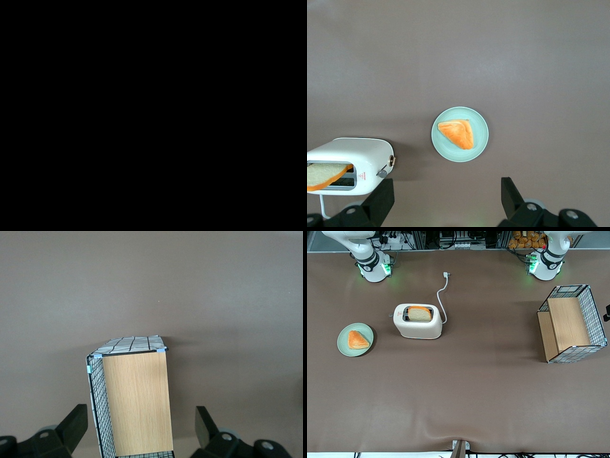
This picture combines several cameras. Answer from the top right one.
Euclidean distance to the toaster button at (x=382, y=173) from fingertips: 45 centimetres.
